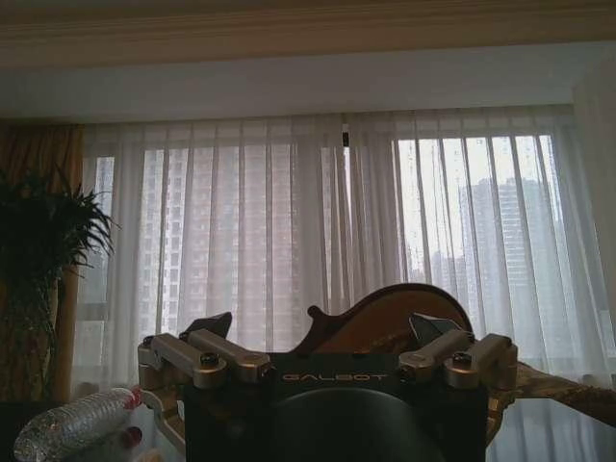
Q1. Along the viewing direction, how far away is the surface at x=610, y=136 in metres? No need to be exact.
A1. 1.9 m

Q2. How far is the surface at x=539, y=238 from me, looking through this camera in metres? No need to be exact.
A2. 2.6 m

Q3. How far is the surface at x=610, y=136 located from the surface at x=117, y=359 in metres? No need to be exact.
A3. 3.2 m

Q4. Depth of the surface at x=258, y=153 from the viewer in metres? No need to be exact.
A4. 2.8 m

